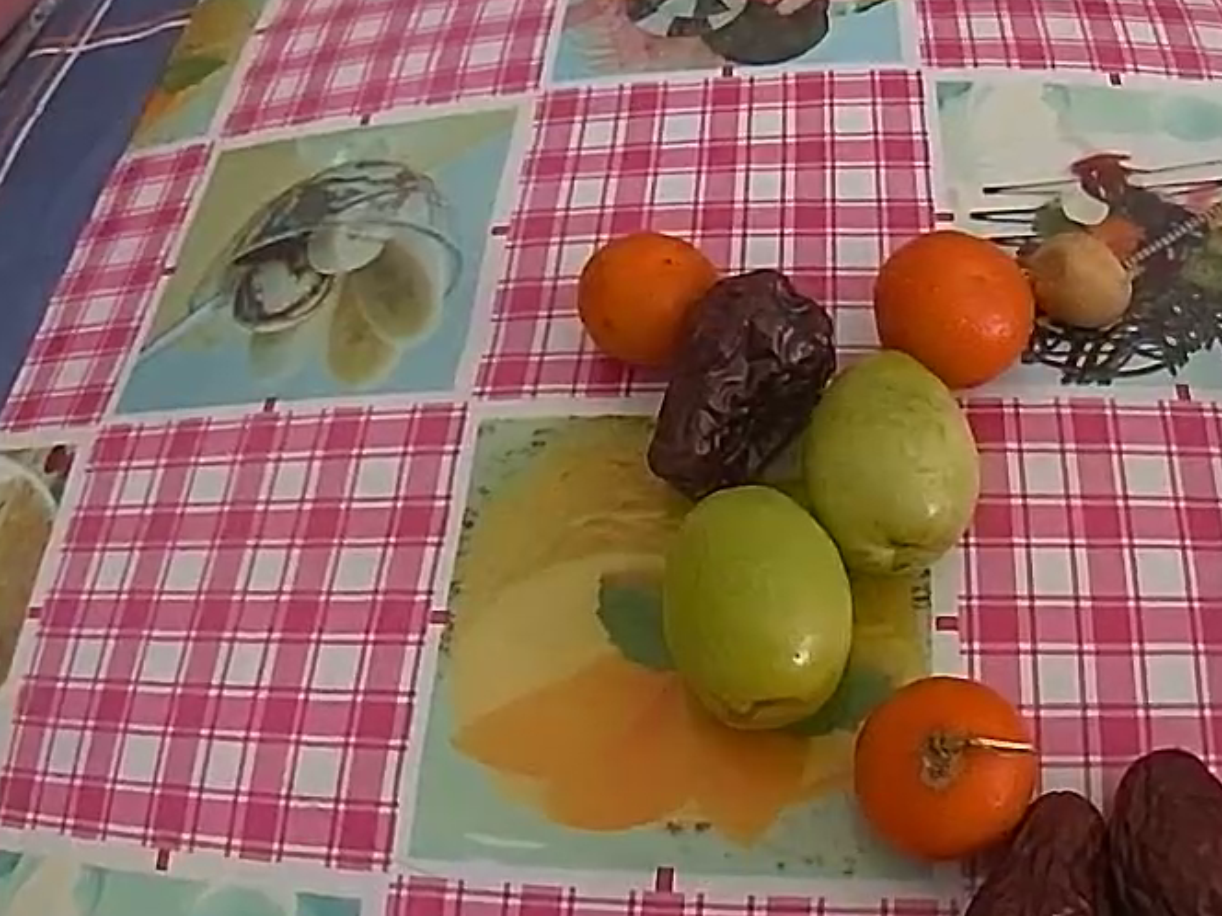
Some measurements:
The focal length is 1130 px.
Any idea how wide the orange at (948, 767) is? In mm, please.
36 millimetres
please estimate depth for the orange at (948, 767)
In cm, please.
20.4 centimetres
